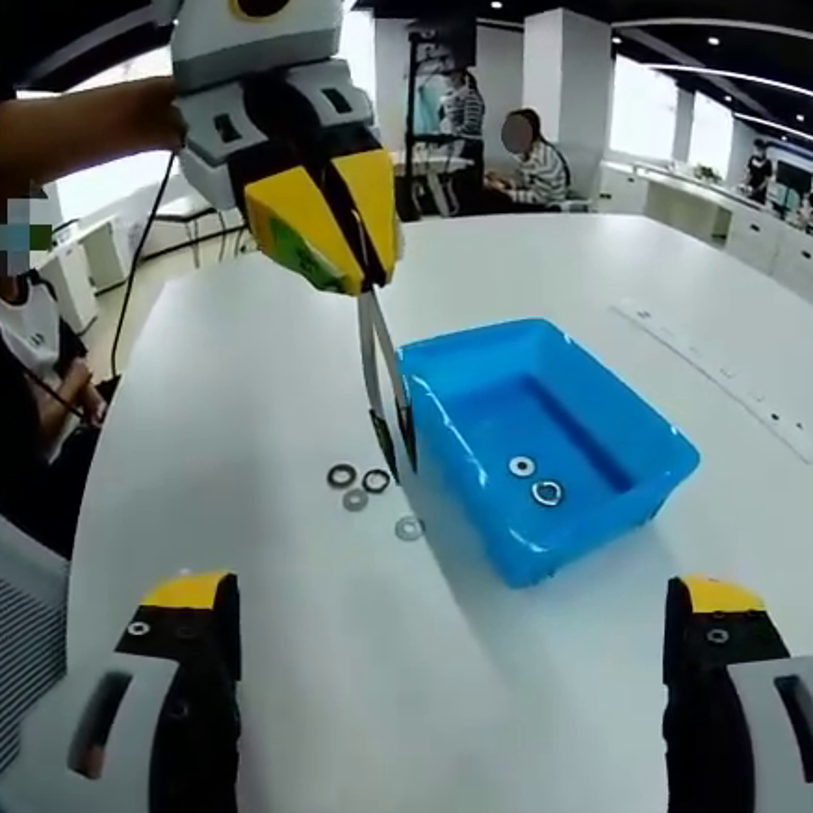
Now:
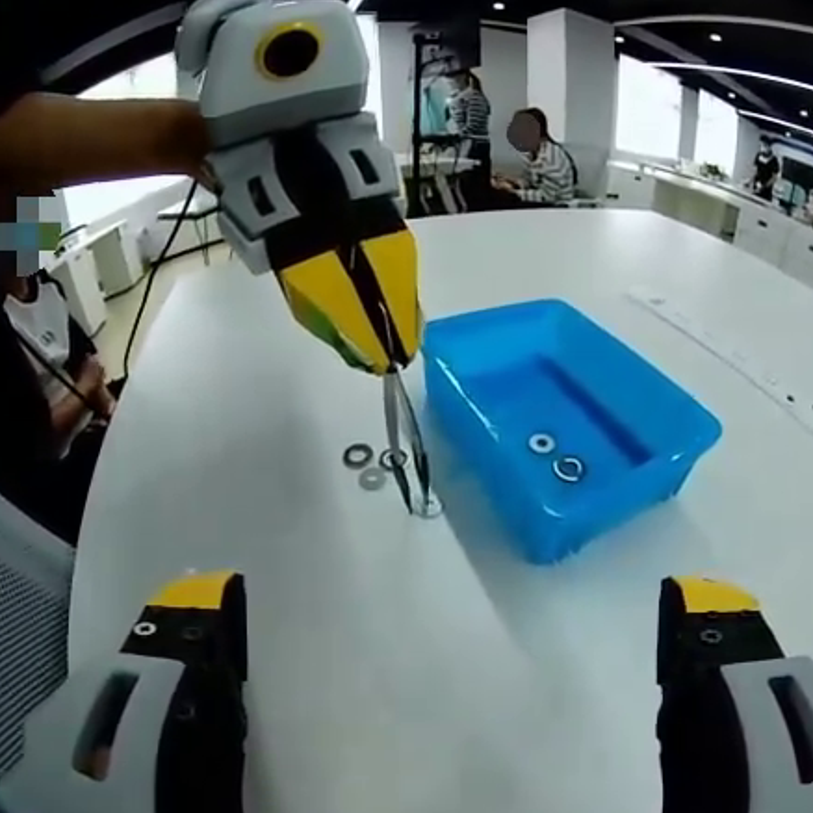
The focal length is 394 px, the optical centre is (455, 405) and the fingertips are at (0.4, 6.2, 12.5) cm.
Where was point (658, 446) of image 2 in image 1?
[636, 471]
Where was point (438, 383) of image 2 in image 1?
[420, 403]
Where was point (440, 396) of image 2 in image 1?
[422, 416]
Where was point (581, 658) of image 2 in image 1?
[558, 675]
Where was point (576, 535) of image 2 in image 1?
[551, 560]
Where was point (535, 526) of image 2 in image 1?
[510, 551]
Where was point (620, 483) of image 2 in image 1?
[597, 509]
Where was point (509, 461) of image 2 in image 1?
[489, 484]
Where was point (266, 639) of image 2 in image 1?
[255, 647]
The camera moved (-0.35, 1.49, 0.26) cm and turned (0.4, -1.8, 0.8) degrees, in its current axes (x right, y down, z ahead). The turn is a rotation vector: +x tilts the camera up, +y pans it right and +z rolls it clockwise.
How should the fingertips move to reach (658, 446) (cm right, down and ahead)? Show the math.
Match in image 1: (636, 471)
Lens distortion: significant, but it mostly cancels in the depth
Without the rotation = (636, 471) rotated by (-0.4, 1.8, -0.8) degrees = (652, 472)
Disparity in y = 472 - 446 = 26 px
Pixels from centre = 472 - 405 = 67 px
Depth = (focal length * move down - pixels from centre * move ahead) / disparity = (394 * 1.49 - 67 * 0.26) / 26 = (587.06 - 17.42) / 26 = 569.64 / 26 = 21.9 cm
Right of the camera ≈ 12.5 cm
Down from the camera ≈ 2.5 cm
From the fingertips = (right, down, depth) - fingertips = (12.5, 2.5, 21.9) - (0.4, 6.2, 12.5) = (12.1, -3.7, 9.4) cm
Would the fingertips close on that exact spot? no
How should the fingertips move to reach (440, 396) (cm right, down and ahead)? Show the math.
Match in image 1: (422, 416)
Lens distortion: small
Without the rotation = (422, 416) rotated by (-0.4, 1.8, -0.8) degrees = (435, 419)
Disparity in y = 419 - 396 = 23 px
Pixels from centre = 419 - 405 = 14 px
Depth = (focal length * move down - pixels from centre * move ahead) / disparity = (394 * 1.49 - 14 * 0.26) / 23 = (587.06 - 3.64) / 23 = 583.42 / 23 = 25.4 cm
Right of the camera = (x - centre x) * depth / focal length = (440 - 455) * 25.4 / 394 = -1.0 cm
Down from the camera = (y - centre y) * depth / focal length = (396 - 405) * 25.4 / 394 = -0.6 cm
From the fingertips = (right, down, depth) - fingertips = (-1.0, -0.6, 25.4) - (0.4, 6.2, 12.5) = (-1.4, -6.8, 12.9) cm
Would the fingertips close on that exact spot? no
